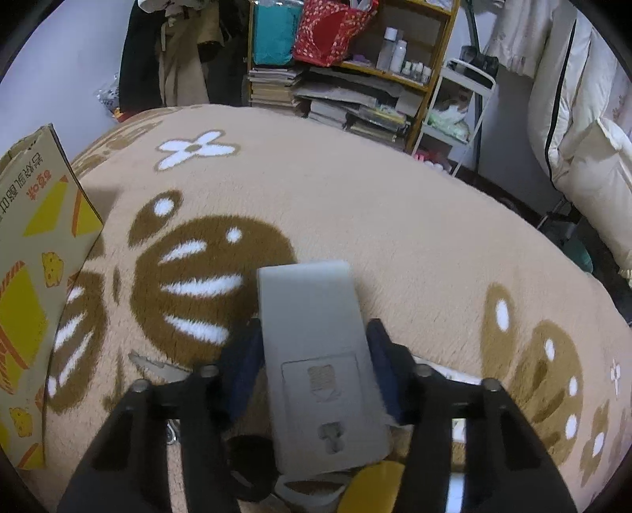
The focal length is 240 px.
1. Quick one: depth of point <259, 154>? Give it in inches. Answer in a sentence.
Point <259, 154> has a depth from the camera of 8.8 in.
2. Point <140, 122> is further than point <348, 371> by how much? Give it in inches. Answer in a sentence.
Depth-wise, point <140, 122> exceeds point <348, 371> by 7.9 in.
3. Distance of point <329, 172> from camera < 6 in? Answer yes or no.
No
